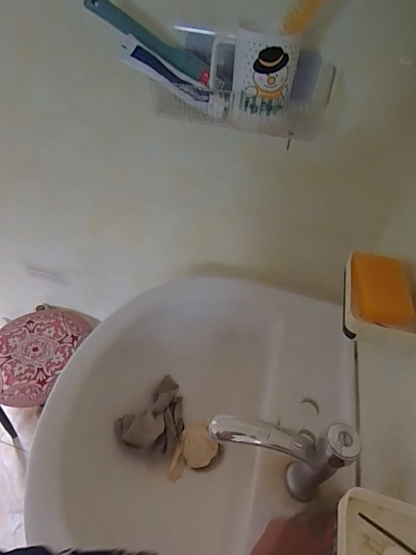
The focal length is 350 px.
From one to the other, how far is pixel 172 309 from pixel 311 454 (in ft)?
1.165

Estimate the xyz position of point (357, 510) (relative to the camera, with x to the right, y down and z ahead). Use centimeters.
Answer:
(12.1, 18.9, 28.8)

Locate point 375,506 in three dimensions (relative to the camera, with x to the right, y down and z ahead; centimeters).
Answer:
(13.7, 18.6, 29.0)

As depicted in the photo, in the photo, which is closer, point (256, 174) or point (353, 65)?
point (353, 65)

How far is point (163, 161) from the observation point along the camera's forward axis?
623mm

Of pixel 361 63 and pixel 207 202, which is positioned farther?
pixel 207 202

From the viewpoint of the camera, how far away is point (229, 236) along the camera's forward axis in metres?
0.724

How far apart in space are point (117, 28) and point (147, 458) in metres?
0.702

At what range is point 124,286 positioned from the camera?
0.949 metres

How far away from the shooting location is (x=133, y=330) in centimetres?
63.6

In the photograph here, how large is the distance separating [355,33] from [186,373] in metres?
0.604

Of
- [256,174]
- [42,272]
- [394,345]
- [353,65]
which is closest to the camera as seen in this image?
[394,345]

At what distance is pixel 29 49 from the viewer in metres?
0.709

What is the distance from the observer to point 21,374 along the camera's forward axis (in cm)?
90.4

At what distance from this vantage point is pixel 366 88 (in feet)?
1.705

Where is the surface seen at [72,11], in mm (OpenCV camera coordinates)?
(-222, -436, 568)

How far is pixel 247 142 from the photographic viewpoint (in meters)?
0.530

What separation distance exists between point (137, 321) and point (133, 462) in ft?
0.758

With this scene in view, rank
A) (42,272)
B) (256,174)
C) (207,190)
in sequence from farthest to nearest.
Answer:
(42,272)
(207,190)
(256,174)

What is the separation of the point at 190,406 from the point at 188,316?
176 mm

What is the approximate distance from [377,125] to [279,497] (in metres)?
0.566

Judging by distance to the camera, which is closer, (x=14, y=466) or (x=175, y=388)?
(x=175, y=388)

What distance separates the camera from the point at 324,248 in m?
0.680
